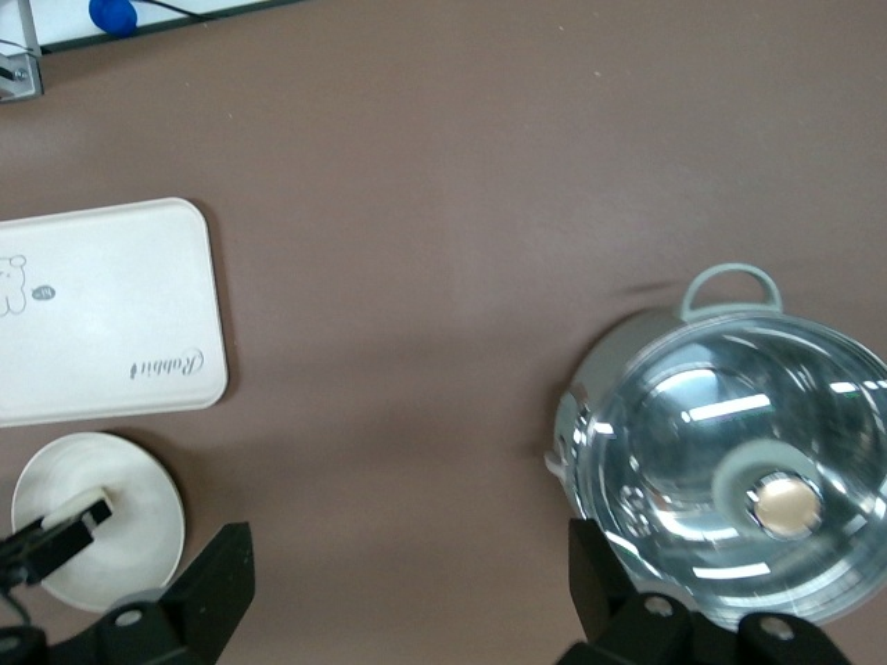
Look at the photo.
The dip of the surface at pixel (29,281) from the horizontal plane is 6°.
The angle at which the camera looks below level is 82°.
